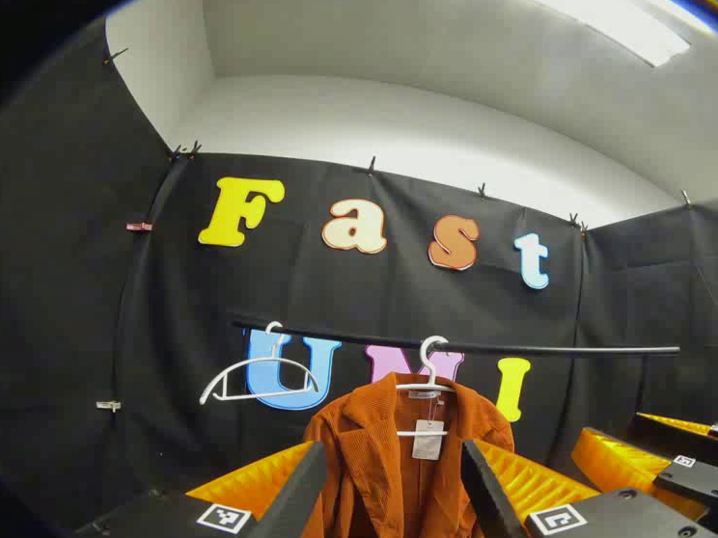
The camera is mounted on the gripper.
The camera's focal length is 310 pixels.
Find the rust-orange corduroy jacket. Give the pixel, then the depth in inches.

(386,490), 14.2 inches

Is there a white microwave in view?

nope

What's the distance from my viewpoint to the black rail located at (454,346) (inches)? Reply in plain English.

Roughly 18.7 inches.

